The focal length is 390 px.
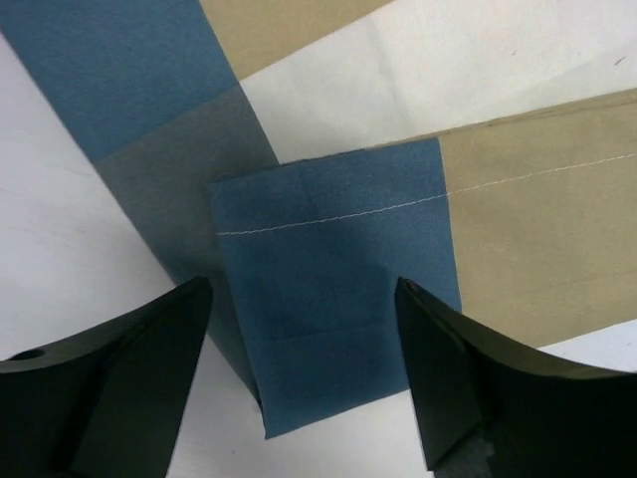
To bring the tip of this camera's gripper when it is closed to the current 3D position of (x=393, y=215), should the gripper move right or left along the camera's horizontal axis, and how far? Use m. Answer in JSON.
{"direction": "right", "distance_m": 0.039}

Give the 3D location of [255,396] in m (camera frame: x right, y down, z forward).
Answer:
(-0.033, 0.079, 0.202)

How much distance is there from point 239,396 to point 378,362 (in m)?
0.075

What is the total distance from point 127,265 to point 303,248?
78mm

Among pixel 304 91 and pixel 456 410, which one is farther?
pixel 304 91

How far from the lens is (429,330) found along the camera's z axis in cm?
10.8

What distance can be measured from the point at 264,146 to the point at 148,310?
0.081m

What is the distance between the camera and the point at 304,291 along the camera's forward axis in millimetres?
173

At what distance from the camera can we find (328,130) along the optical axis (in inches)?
6.22

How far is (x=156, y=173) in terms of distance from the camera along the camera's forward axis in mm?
158

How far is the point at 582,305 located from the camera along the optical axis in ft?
0.651

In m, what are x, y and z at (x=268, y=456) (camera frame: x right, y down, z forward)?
(-0.029, 0.119, 0.218)

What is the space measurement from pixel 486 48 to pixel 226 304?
6.06 inches

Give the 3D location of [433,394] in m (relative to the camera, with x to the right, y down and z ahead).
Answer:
(0.031, 0.040, 0.104)

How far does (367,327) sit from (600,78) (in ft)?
0.472

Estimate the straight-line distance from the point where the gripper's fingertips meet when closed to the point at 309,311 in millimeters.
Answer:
29

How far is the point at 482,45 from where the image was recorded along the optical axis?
5.94 inches

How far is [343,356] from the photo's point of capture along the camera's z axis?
18.4cm

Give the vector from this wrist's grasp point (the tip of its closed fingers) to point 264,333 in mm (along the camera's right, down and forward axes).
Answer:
(-18, 23, 27)

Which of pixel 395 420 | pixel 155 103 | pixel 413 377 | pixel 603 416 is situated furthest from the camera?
pixel 395 420

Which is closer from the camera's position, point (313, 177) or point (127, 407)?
point (127, 407)

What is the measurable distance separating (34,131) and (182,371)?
4.37 inches

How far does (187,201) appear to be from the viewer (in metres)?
0.163

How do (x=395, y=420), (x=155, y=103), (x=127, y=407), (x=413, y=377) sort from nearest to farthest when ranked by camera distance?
(x=127, y=407) → (x=413, y=377) → (x=155, y=103) → (x=395, y=420)

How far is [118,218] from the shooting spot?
0.164 m

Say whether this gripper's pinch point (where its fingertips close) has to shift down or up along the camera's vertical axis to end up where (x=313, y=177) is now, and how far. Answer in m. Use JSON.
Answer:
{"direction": "up", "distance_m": 0.044}

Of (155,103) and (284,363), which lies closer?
(155,103)
